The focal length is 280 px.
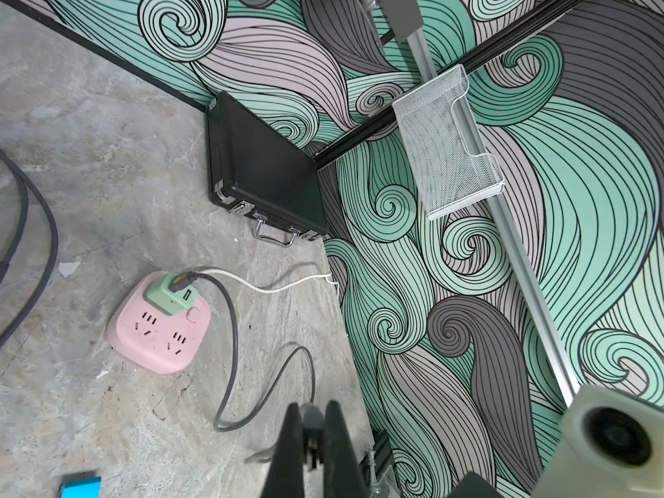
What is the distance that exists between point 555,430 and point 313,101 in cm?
82.0

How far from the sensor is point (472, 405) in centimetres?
63.5

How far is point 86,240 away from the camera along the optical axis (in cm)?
30.5

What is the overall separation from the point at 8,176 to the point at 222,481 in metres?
0.41

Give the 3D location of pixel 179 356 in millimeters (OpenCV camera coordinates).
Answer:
(-184, 121, 321)

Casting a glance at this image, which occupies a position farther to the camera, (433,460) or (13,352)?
(433,460)

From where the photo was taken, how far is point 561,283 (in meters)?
0.58

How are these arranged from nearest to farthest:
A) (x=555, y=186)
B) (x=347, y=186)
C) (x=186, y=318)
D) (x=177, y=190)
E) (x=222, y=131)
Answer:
(x=186, y=318), (x=177, y=190), (x=222, y=131), (x=555, y=186), (x=347, y=186)

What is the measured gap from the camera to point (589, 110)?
0.58 metres

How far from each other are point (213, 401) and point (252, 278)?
0.654ft

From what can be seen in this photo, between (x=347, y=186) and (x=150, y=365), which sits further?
(x=347, y=186)

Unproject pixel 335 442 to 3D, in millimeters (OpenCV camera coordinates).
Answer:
(1, 47, 72)

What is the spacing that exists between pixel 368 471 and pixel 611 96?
2.742 feet

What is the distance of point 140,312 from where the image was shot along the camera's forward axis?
301 mm

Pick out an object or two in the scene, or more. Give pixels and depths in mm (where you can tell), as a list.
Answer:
- green adapter (169,294): 292 mm
- grey cable (233,345)
- pink power strip (159,334): 309 mm

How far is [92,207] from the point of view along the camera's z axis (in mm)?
321

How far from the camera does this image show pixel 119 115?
1.279 ft

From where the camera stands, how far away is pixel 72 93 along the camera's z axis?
1.130 feet
